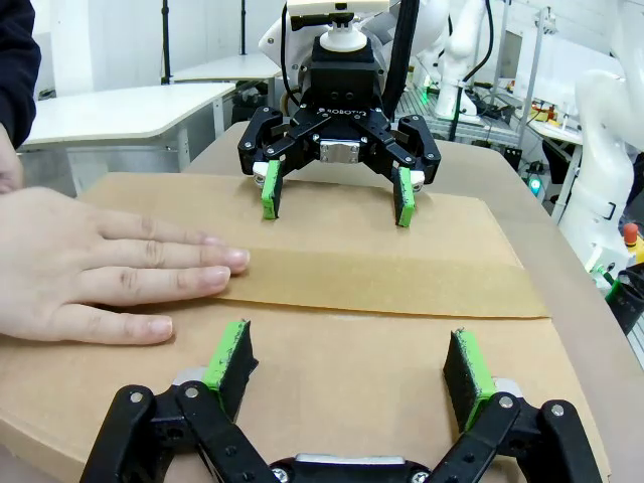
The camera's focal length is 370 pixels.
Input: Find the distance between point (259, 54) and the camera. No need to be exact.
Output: About 223 cm.
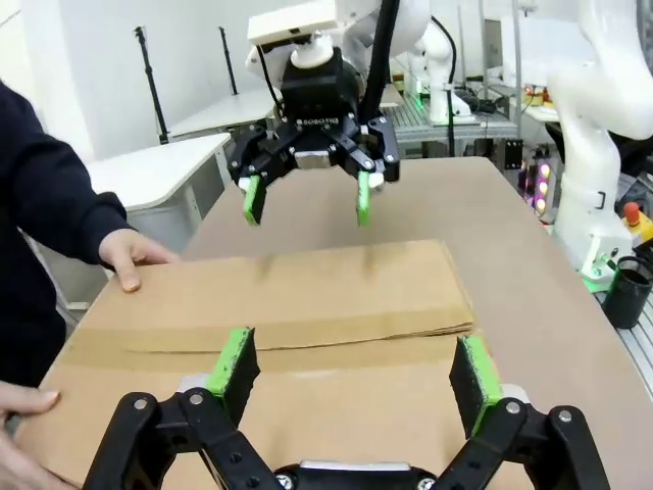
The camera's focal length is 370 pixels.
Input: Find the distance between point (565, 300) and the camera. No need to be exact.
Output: About 37 cm.
